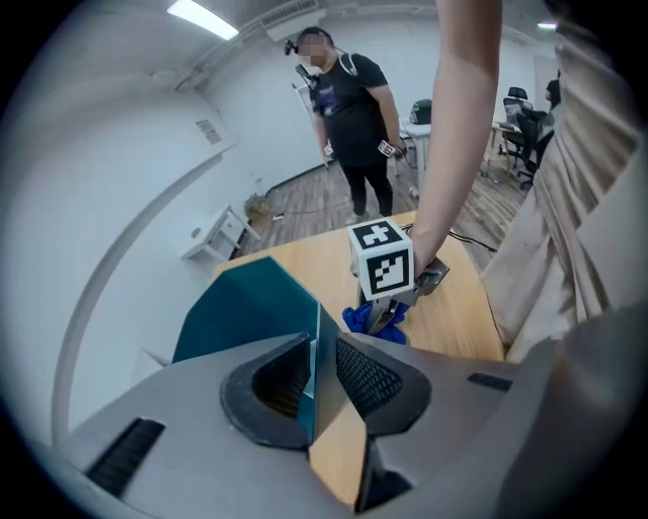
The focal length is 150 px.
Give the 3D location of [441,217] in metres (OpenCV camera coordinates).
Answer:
(0.159, -0.058, 0.174)

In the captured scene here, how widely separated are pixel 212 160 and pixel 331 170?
8.001 feet

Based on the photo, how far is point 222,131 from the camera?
236.1 cm

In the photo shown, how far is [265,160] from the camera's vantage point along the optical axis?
318.8 cm

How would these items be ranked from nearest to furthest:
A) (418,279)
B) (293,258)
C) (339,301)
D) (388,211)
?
(418,279) < (339,301) < (293,258) < (388,211)

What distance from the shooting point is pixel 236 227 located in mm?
2614

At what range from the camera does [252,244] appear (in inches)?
96.17

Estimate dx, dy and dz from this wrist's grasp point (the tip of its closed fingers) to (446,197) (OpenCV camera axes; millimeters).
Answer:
(151, -136, 53)

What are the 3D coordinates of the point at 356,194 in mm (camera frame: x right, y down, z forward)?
(326, -678, 1483)

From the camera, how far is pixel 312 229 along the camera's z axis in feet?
6.680

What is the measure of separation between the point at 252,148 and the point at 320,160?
164.8 cm

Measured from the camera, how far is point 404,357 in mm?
68

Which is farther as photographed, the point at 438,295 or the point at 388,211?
the point at 388,211

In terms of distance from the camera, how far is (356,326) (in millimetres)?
256

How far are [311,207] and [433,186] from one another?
2389 millimetres

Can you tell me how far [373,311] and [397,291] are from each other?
72 mm

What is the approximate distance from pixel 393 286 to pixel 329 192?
2.605 meters

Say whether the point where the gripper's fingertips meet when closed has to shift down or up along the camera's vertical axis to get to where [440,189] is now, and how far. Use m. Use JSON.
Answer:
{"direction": "up", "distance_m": 0.147}

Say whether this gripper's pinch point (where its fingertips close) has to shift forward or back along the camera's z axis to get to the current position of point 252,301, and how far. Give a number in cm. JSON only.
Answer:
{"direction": "forward", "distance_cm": 12.3}

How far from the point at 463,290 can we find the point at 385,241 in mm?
332

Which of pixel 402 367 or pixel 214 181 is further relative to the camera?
pixel 214 181

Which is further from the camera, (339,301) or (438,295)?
(339,301)

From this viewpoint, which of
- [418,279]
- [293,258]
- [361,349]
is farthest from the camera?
[293,258]

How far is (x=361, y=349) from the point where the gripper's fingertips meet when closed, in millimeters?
30

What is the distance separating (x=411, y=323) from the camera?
32.2cm

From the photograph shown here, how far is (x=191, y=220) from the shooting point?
5.874 ft

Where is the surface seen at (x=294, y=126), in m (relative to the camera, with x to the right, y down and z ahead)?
(-0.670, -2.893, 2.649)
